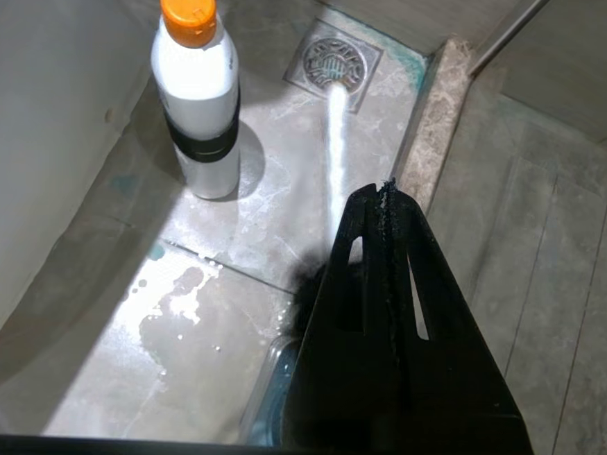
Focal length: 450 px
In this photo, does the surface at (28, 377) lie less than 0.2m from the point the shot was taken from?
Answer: No.
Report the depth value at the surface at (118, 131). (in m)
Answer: 0.533m.
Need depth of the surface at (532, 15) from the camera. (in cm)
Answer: 45.5cm.
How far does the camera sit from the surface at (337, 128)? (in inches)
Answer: 22.0in.
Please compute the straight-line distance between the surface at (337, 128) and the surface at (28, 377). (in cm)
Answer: 42.1cm.
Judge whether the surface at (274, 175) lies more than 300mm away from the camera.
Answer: Yes.
